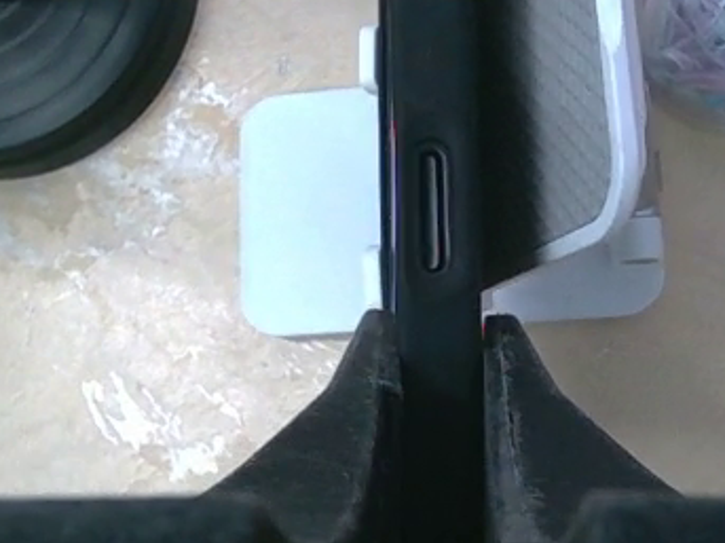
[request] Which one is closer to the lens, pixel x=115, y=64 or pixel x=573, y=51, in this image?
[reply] Pixel x=573, y=51.
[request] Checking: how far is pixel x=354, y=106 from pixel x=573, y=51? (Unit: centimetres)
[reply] 13.6 cm.
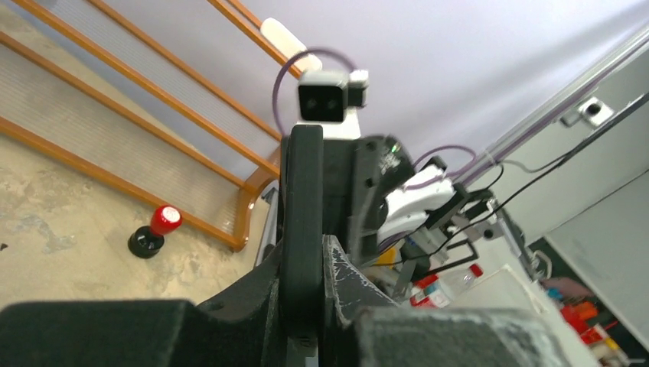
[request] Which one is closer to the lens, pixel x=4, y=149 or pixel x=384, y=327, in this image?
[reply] Pixel x=384, y=327.
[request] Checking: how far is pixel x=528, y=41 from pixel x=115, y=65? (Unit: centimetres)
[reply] 71.7 cm.
